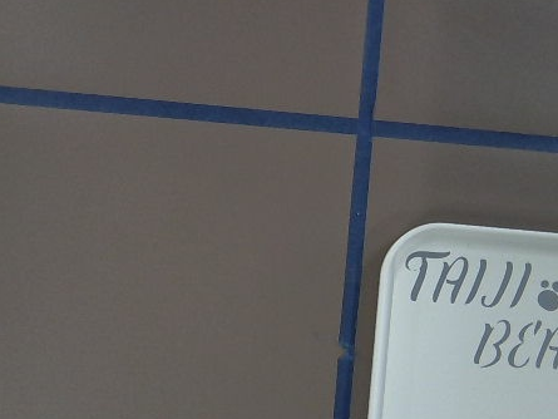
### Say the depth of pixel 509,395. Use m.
About 0.360 m.

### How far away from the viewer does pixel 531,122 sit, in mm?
About 368 mm.

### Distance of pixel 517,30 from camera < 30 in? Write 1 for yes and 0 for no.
1

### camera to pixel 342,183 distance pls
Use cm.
About 35.8 cm.

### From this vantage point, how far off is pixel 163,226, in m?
About 0.348 m.

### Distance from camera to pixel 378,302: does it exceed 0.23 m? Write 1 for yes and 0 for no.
1

